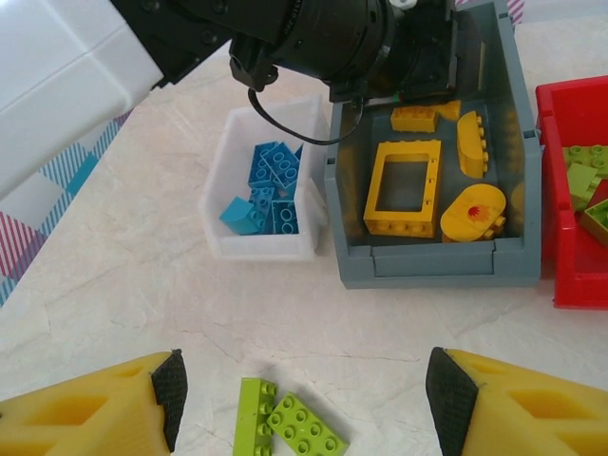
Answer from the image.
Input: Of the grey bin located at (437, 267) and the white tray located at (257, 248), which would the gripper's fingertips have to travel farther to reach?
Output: The white tray
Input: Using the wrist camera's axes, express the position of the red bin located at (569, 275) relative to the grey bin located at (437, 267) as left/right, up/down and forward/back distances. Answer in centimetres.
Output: 8.1 cm to the right, 0.3 cm down and 3.7 cm back
